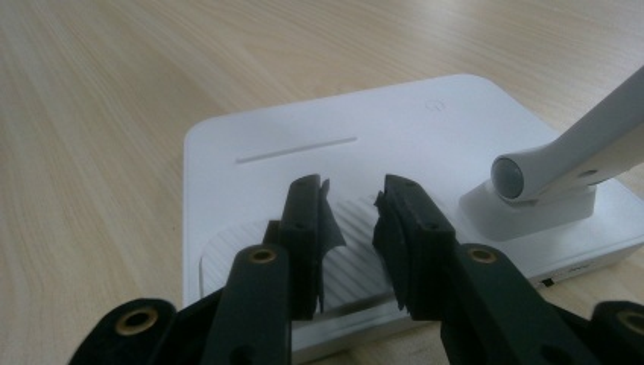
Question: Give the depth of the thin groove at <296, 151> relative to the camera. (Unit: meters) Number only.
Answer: 0.153

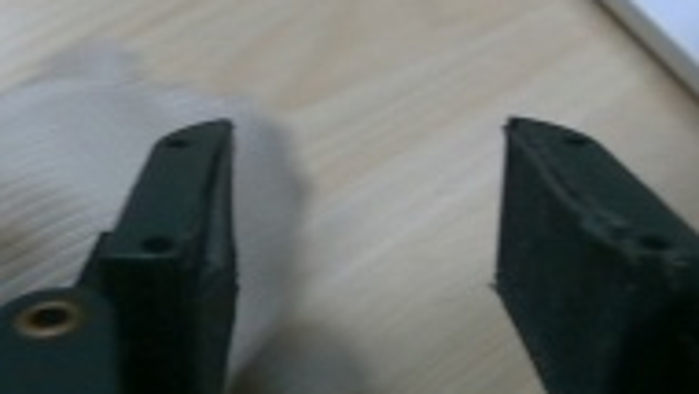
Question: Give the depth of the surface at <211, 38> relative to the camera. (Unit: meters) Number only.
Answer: 0.234

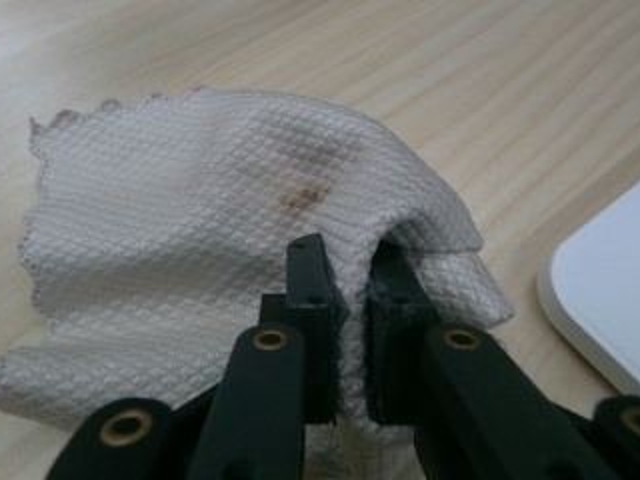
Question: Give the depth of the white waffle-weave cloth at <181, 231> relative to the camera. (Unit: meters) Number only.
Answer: 0.099

